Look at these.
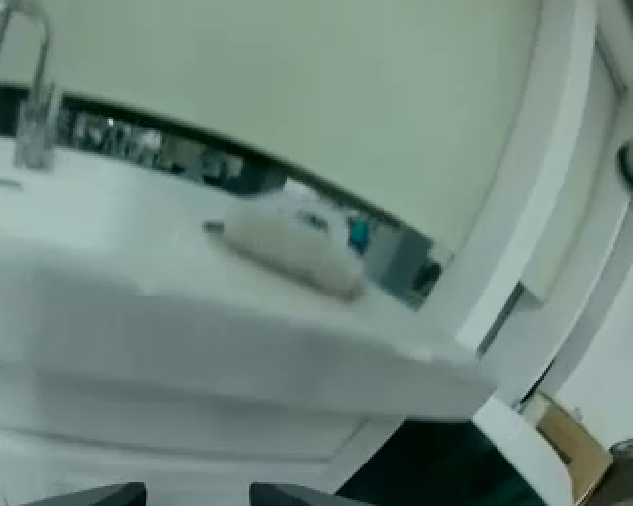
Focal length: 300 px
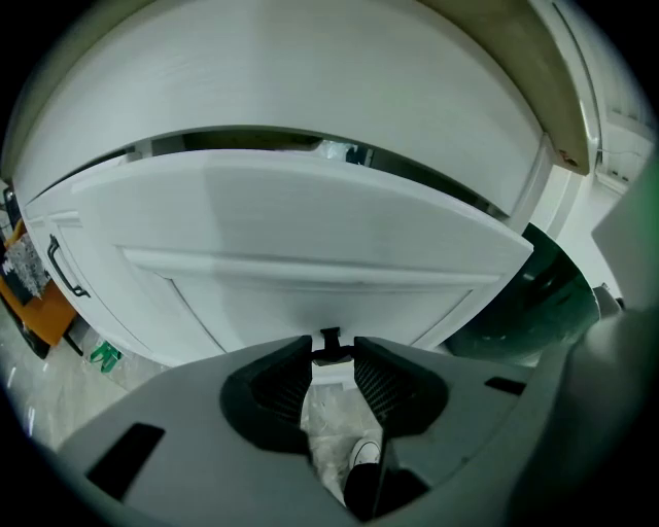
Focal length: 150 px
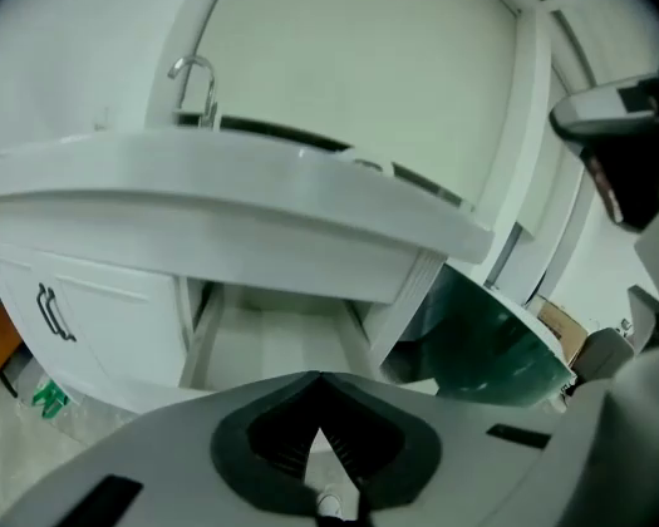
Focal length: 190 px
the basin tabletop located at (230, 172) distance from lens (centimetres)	13
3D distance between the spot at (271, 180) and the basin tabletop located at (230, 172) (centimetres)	3
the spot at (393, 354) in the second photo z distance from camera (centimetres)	7
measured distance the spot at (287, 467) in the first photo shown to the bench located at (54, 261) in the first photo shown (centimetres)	24
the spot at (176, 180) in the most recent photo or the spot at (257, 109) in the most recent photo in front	spot at (176, 180) in the most recent photo
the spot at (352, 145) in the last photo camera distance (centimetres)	73
